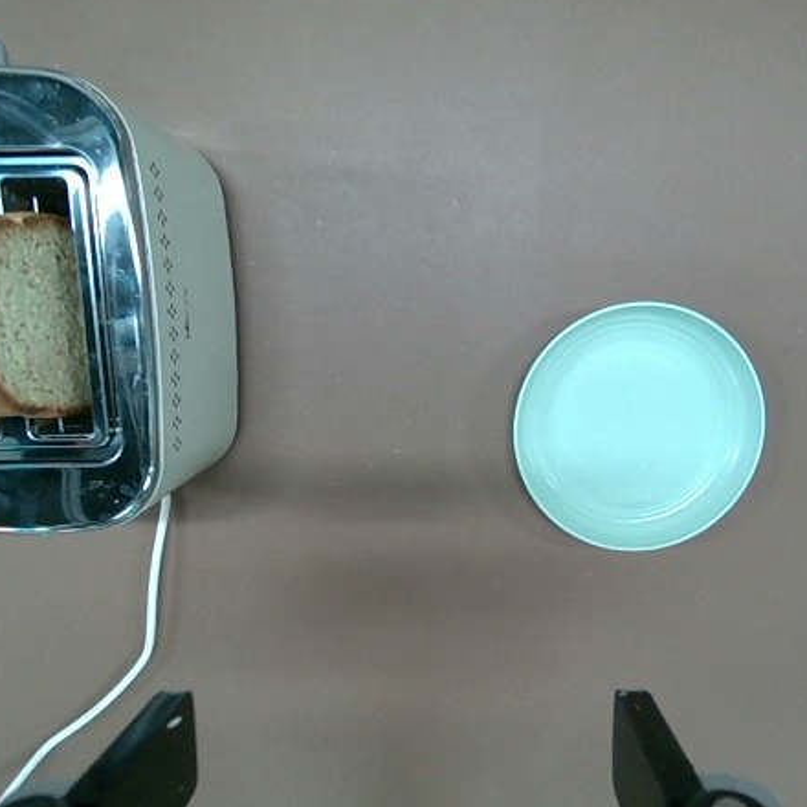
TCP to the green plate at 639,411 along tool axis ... 0.413 m
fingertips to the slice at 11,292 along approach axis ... 0.201 m
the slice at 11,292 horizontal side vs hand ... left
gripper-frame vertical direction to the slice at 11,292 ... up
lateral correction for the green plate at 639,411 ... right
